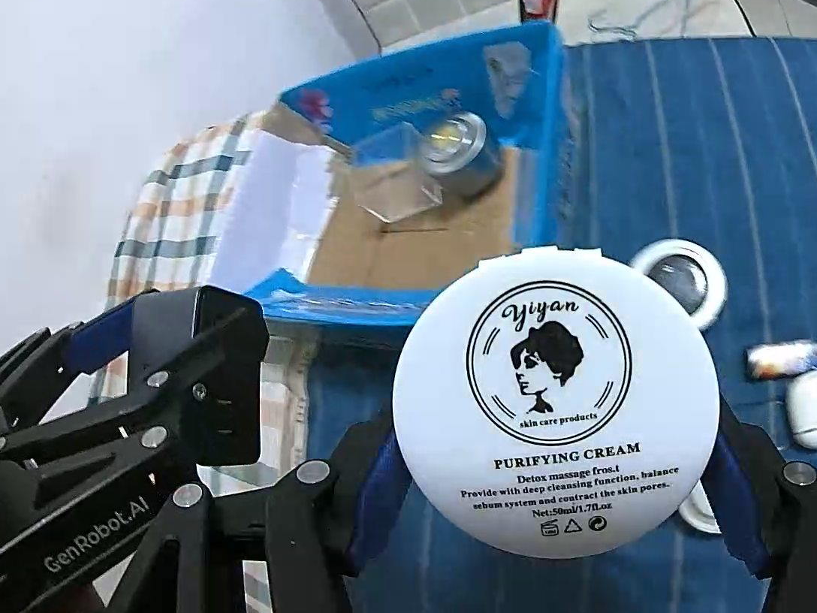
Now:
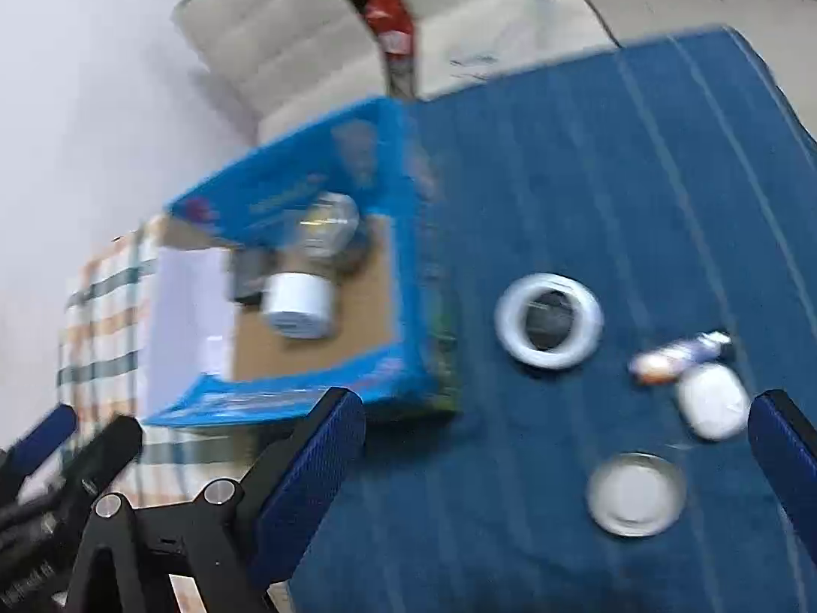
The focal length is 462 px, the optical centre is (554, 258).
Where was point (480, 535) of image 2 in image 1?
hidden
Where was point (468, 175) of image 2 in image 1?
[612, 127]
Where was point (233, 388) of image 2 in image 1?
[310, 290]
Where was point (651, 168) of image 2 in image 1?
[798, 161]
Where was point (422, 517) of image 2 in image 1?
hidden
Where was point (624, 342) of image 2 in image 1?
[744, 327]
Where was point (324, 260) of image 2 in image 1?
[445, 177]
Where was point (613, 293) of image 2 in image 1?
[741, 276]
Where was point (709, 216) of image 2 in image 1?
out of view
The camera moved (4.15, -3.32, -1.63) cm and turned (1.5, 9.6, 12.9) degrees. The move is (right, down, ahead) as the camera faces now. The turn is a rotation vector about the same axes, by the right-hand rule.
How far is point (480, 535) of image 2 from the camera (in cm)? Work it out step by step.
Match in image 1: hidden, so can't triangulate
Estimated depth ≈ 33.3 cm
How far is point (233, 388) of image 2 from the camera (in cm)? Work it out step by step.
Match in image 1: (310, 290)
Lens distortion: too large to triangulate
Estimated depth ≈ 40.4 cm
